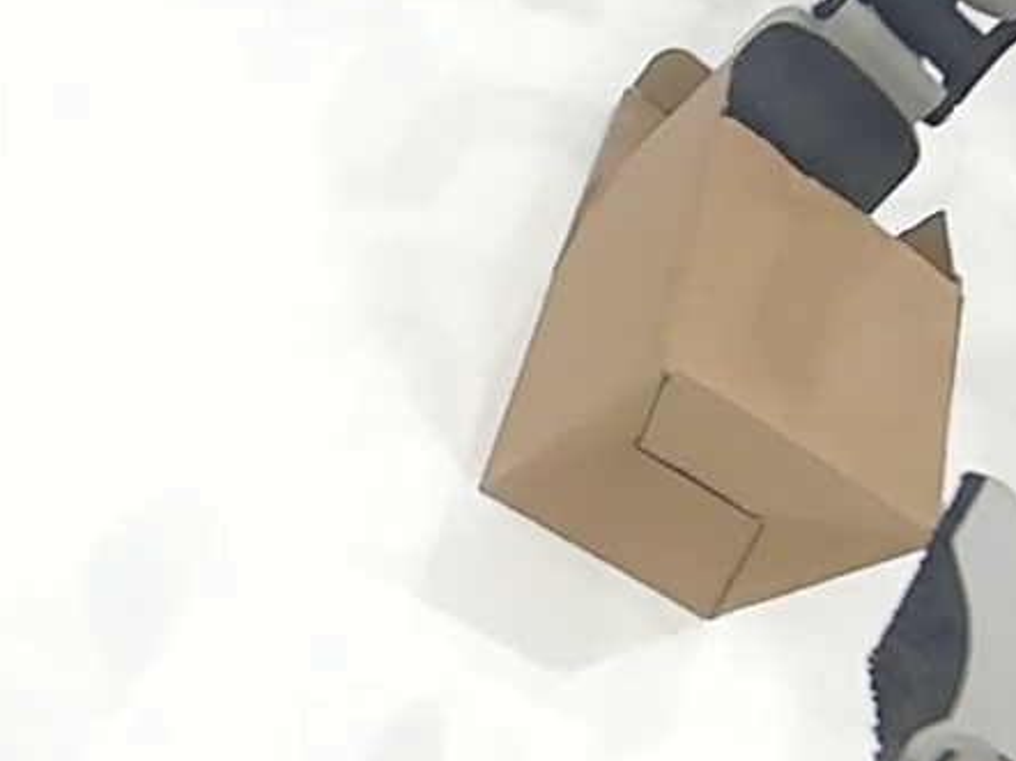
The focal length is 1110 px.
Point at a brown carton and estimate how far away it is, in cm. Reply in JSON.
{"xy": [727, 410], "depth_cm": 24.0}
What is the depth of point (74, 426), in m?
0.252
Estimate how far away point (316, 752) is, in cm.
24.9
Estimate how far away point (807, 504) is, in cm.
25.6
